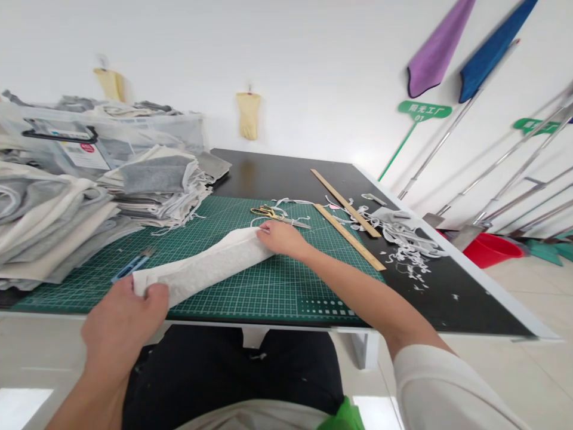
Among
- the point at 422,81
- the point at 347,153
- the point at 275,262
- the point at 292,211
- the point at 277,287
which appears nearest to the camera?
the point at 277,287

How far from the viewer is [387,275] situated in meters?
0.414

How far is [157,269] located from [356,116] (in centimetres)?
140.6

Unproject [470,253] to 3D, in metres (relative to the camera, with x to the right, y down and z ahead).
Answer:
(1.570, 0.435, 1.578)

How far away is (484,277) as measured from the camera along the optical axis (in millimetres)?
467

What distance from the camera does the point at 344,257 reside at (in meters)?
0.441

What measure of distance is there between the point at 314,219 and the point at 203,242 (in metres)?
0.325

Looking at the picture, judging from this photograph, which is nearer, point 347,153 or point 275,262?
point 275,262

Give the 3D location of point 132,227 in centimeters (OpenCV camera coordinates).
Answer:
(-37.2, 3.9, 43.8)

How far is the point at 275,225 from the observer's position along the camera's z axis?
0.356 m

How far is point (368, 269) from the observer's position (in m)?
0.419

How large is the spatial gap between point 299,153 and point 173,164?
1061 millimetres

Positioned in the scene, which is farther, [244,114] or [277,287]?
[244,114]

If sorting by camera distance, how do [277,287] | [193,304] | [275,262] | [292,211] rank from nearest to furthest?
[193,304] → [277,287] → [275,262] → [292,211]

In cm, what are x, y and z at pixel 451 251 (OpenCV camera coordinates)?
(48.4, 14.0, 54.3)

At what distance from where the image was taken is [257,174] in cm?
123.0

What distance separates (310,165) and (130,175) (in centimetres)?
100.7

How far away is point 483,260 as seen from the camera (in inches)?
63.16

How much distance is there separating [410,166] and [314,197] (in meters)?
0.843

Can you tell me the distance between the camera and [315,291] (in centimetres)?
35.1

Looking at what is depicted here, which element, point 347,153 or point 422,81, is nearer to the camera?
point 422,81

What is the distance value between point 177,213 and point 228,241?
22.1 centimetres

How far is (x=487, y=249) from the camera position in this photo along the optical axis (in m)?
1.571
